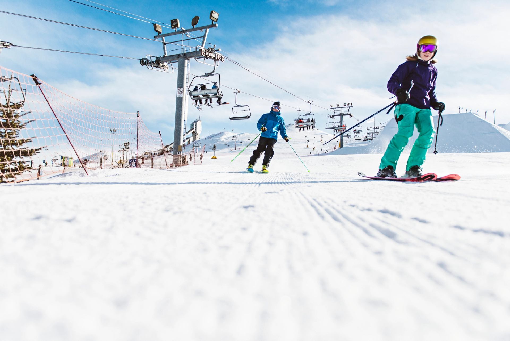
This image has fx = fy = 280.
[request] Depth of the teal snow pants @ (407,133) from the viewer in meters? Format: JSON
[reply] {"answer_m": 3.70}
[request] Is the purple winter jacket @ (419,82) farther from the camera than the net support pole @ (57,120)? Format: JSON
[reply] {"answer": false}
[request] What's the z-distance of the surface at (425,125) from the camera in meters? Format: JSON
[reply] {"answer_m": 3.71}
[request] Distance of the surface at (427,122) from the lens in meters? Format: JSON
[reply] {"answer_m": 3.72}
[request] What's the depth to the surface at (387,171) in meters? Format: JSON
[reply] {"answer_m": 3.78}
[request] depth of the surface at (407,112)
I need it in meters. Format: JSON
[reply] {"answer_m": 3.74}
